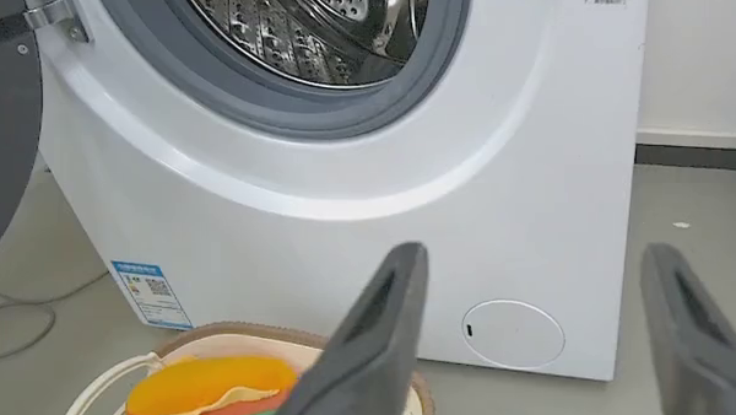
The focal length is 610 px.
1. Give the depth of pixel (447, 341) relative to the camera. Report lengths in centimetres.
68.5 centimetres
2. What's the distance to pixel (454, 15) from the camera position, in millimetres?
473 millimetres
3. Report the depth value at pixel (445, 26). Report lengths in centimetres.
48.0 centimetres
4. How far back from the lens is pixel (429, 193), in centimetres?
57.0 centimetres
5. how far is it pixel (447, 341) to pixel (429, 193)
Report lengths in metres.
0.205 metres
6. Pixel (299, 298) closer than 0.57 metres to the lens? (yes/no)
no
